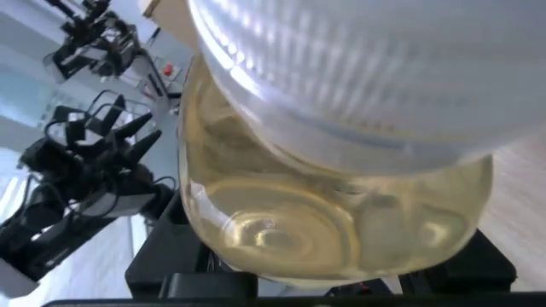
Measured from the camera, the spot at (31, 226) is 67.2 cm away.
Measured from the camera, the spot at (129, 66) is 165.8 cm away.
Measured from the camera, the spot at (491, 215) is 27.4 cm away.
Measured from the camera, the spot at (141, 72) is 182.3 cm away.
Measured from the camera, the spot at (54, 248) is 70.6 cm away.
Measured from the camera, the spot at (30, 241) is 69.5 cm away.
